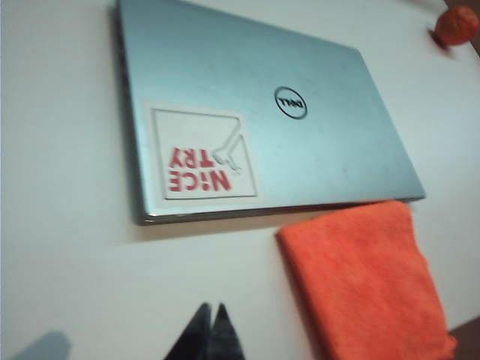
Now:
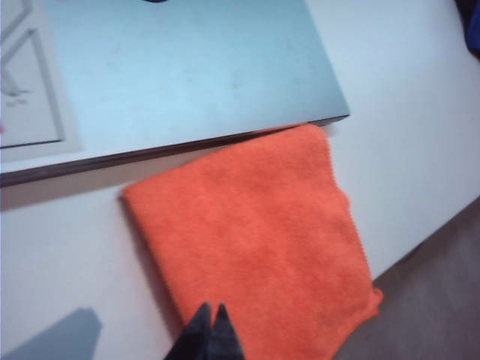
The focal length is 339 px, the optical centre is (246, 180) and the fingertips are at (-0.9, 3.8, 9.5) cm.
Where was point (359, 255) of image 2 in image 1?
[436, 304]
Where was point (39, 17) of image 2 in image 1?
[244, 128]
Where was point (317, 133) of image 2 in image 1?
[403, 208]
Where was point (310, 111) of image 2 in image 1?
[396, 191]
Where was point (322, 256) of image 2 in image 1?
[407, 298]
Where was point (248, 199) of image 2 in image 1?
[353, 247]
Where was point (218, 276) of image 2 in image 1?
[336, 296]
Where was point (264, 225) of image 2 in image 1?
[364, 268]
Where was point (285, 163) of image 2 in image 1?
[379, 226]
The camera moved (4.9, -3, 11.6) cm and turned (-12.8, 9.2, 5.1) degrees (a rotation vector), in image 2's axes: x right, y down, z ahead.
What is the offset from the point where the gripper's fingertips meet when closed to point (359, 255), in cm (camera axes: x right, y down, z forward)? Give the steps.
Same point in image 1: (436, 304)
Lens distortion: small
Without the rotation = (436, 304) rotated by (12.8, -9.2, -5.1) degrees = (369, 205)
Shift in y = 205 − 255 = -50 px
Pixels from centre = 205 − 180 = 25 px
Depth = (focal length × move down − pixels from centre × move ahead) ÷ shift = (339 × (-3) − 25 × 11.6) ÷ (-50) = (-1017 − 290) ÷ (-50) = -1307 ÷ (-50) = 26.1 cm
Right of the camera = (x − centre x) × depth ÷ focal length = (359 − 246) × 26.1 ÷ 339 = 8.7 cm
Down from the camera = (y − centre y) × depth ÷ focal length = (255 − 180) × 26.1 ÷ 339 = 5.8 cm
Offset = (right, down, depth) − fingertips = (8.7, 5.8, 26.1) − (-0.9, 3.8, 9.5) = (9.6, 2.0, 16.6) cm
Would the fingertips close on that exact spot? no
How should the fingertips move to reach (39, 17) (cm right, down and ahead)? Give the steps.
Same point in image 1: (244, 128)
Lens distortion: small
Without the rotation = (244, 128) rotated by (12.8, -9.2, -5.1) degrees = (178, 48)
Shift in x = 178 − 39 = 139 px
Pixels from centre = 178 − 246 = -68 px
Depth = (focal length × move right − pixels from centre × move ahead) ÷ shift = (339 × 4.9 − (-68) × 11.6) ÷ 139 = (1661.1 − (-788.8)) ÷ 139 = 2449.9 ÷ 139 = 17.6 cm
Right of the camera = (x − centre x) × depth ÷ focal length = (39 − 246) × 17.6 ÷ 339 = -10.7 cm
Down from the camera = (y − centre y) × depth ÷ focal length = (17 − 180) × 17.6 ÷ 339 = -8.5 cm
Offset = (right, down, depth) − fingertips = (-10.7, -8.5, 17.6) − (-0.9, 3.8, 9.5) = (-9.8, -12.3, 8.1) cm
Would the fingertips close on that exact spot? no
